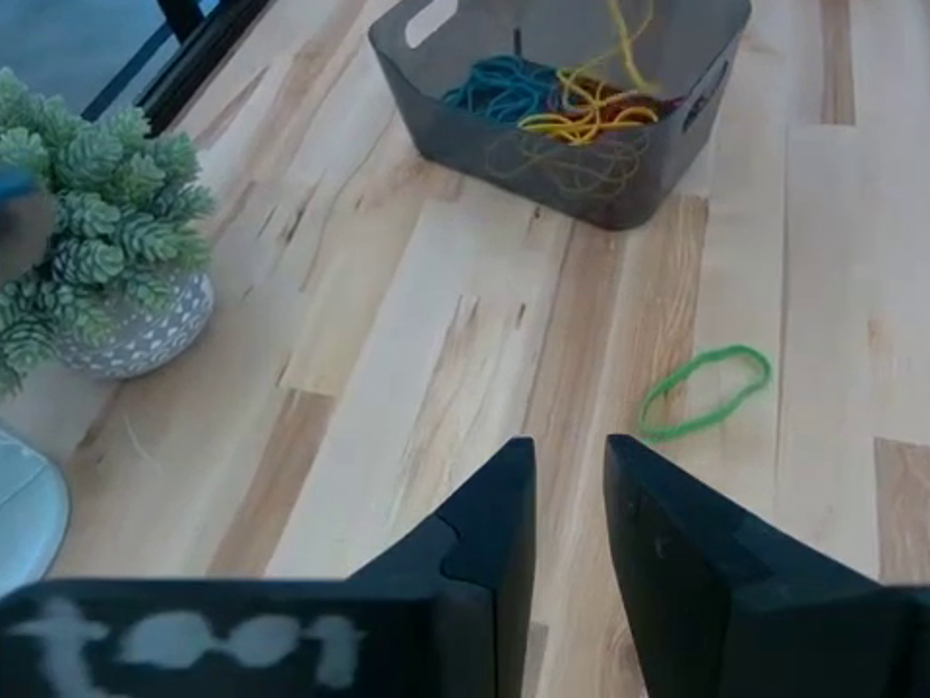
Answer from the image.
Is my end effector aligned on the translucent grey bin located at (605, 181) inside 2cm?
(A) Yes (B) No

B

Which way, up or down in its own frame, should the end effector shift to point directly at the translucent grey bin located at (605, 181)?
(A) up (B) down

A

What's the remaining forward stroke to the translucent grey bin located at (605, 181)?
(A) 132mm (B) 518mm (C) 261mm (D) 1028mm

C

